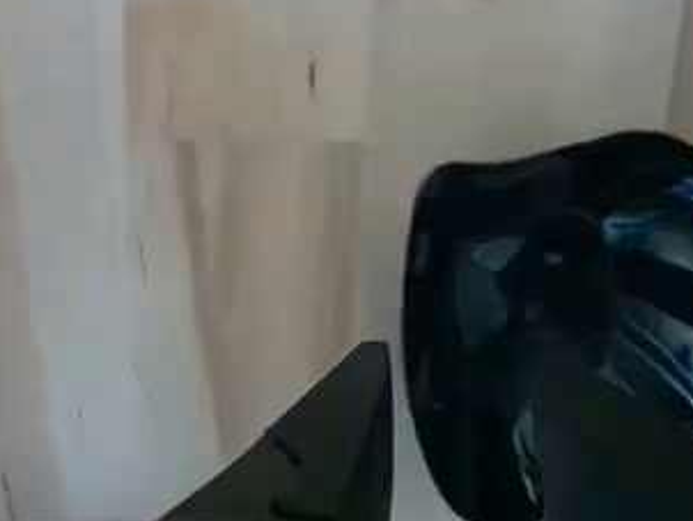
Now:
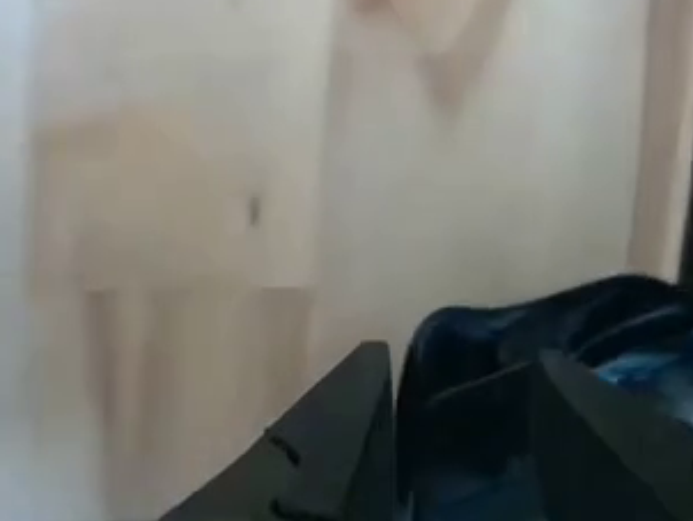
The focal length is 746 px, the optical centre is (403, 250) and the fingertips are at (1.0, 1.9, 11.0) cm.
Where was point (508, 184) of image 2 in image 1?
[545, 49]
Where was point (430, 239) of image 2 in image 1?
[470, 99]
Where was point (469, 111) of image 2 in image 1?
out of view
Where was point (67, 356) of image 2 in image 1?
[163, 194]
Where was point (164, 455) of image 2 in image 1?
[247, 282]
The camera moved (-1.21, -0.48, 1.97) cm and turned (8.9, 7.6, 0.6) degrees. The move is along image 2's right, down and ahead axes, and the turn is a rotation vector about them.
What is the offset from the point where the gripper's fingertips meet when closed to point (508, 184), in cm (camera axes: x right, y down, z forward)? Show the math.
Match in image 1: (545, 49)
Lens distortion: small
With the camera's turn undone = (545, 49) rotated by (-8.9, -7.6, -0.6) degrees = (440, 171)
Disparity in x = 440 - 508 = -68 px
Pixels from centre = 440 - 403 = 37 px
Depth = (focal length * move right - pixels from centre * move ahead) / disparity = (746 * (-1.21) - 37 * 1.97) / (-68) = (-902.66 - 72.89) / (-68) = -975.55 / (-68) = 14.3 cm
Right of the camera = (x - centre x) * depth / focal length = (508 - 403) * 14.3 / 746 = 2.0 cm
Down from the camera = (y - centre y) * depth / focal length = (184 - 250) * 14.3 / 746 = -1.3 cm
Offset = (right, down, depth) - fingertips = (2.0, -1.3, 14.3) - (1.0, 1.9, 11.0) = (1.0, -3.2, 3.3) cm
Would closing now pinch that exact spot? no
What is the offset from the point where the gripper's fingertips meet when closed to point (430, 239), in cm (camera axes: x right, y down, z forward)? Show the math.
Match in image 1: (470, 99)
Lens distortion: small
With the camera's turn undone = (470, 99) rotated by (-8.9, -7.6, -0.6) degrees = (369, 217)
Disparity in x = 369 - 430 = -61 px
Pixels from centre = 369 - 403 = -34 px
Depth = (focal length * move right - pixels from centre * move ahead) / disparity = (746 * (-1.21) - (-34) * 1.97) / (-61) = (-902.66 - (-66.98)) / (-61) = -835.68 / (-61) = 13.7 cm
Right of the camera = (x - centre x) * depth / focal length = (430 - 403) * 13.7 / 746 = 0.5 cm
Down from the camera = (y - centre y) * depth / focal length = (239 - 250) * 13.7 / 746 = -0.2 cm
Offset = (right, down, depth) - fingertips = (0.5, -0.2, 13.7) - (1.0, 1.9, 11.0) = (-0.5, -2.1, 2.7) cm
Would closing now pinch that exact spot? no
